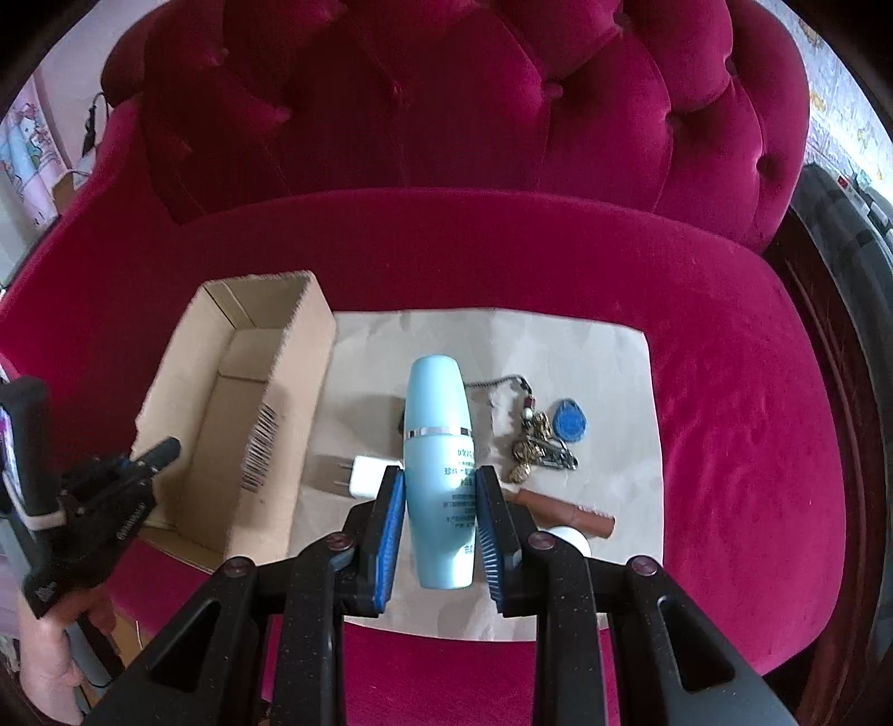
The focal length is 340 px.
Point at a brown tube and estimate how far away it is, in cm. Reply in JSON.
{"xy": [569, 516], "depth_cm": 20.1}
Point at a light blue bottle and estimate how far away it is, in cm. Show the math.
Position in the image: (438, 440)
Endpoints: (404, 476), (474, 469)
Apparent size = sqrt((474 - 404)^2 + (476 - 469)^2) = 70 px
Actual size ≈ 2.5 cm
Depth = focal length * actual size / apparent size = 340 * 2.5 / 70 = 12.1 cm
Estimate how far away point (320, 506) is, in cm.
22.1
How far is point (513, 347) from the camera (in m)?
0.26
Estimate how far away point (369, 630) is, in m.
0.18
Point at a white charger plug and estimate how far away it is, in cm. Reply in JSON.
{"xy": [366, 475], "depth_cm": 20.8}
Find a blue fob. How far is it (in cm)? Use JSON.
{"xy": [570, 421], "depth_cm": 23.8}
